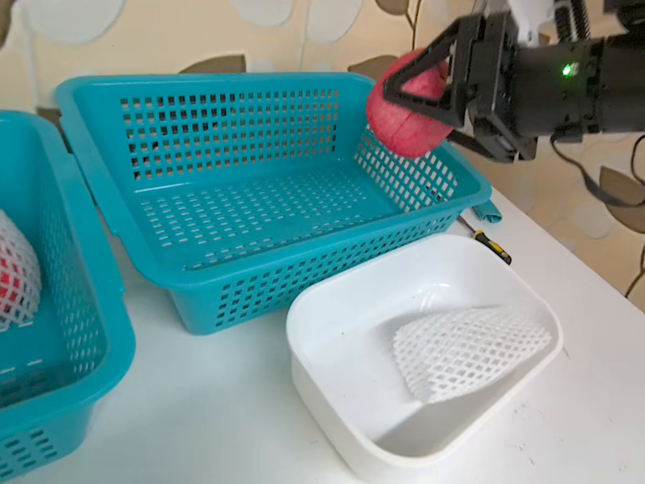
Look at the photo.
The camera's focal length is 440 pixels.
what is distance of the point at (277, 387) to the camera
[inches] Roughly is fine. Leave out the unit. 14
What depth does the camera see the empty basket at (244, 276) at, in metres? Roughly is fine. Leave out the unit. 0.31
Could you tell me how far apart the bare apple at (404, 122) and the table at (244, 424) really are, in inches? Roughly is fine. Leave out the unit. 10
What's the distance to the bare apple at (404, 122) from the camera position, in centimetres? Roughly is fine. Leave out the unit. 34
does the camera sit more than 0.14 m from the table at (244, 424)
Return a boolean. True
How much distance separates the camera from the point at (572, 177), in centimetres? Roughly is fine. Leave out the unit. 62
